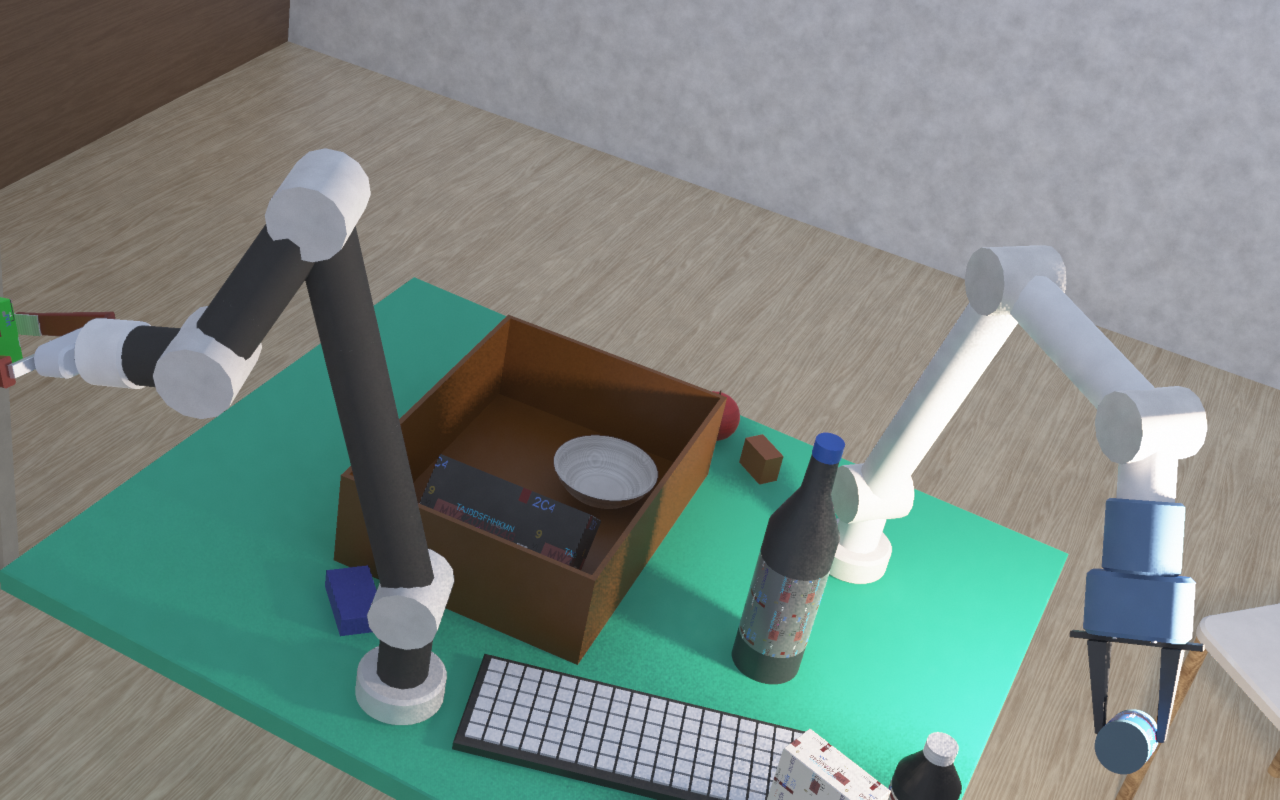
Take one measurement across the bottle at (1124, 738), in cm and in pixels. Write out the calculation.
Actual size ≈ 4.5 cm
Endpoints: (1108, 722), (1146, 760)
Size in the image = √((1146 − 1108)² + (760 − 722)²) = 54 px
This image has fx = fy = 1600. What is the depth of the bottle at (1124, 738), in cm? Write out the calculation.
Distance = focal length × actual size / size in the image = 1600 × 4.5 / 54 = 133.3 cm
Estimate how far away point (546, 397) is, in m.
2.06
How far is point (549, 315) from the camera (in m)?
4.04
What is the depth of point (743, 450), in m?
2.04
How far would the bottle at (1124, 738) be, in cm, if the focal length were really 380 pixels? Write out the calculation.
Distance = focal length × actual size / size in the image = 380 × 4.5 / 54 = 31.7 cm
